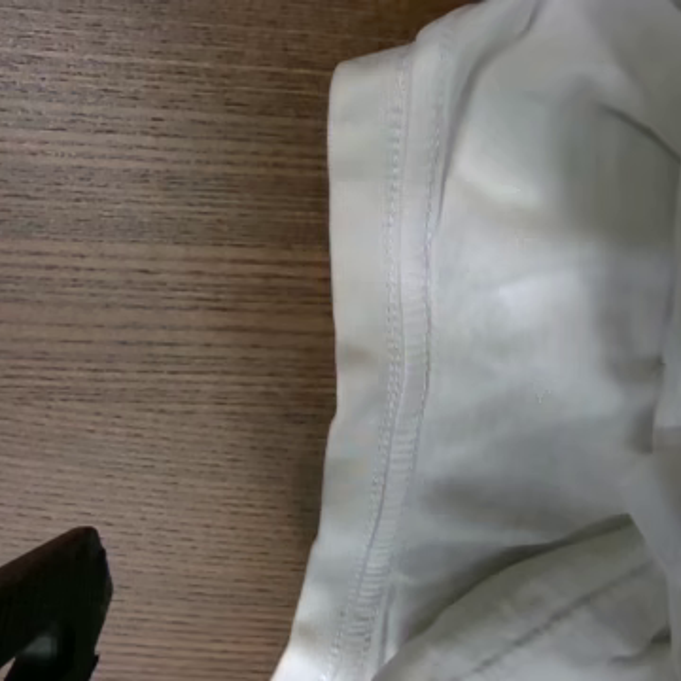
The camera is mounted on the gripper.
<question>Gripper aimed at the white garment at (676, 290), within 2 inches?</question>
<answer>no</answer>
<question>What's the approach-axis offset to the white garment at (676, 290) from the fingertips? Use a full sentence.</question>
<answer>In the pointing direction, the distance still to close between the jaws and the white garment at (676, 290) is 4.9 centimeters.</answer>
